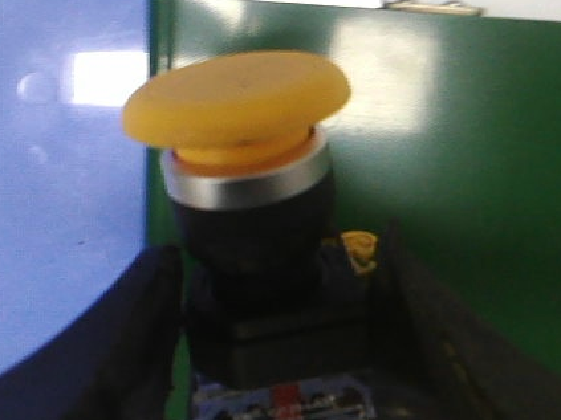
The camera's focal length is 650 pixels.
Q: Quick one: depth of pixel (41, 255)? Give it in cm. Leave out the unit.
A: 29.2
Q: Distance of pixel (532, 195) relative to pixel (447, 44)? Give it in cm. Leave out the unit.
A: 5.9
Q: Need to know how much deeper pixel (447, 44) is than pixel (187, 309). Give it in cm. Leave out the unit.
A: 9.0
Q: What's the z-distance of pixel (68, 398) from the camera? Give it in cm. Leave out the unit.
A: 7.2
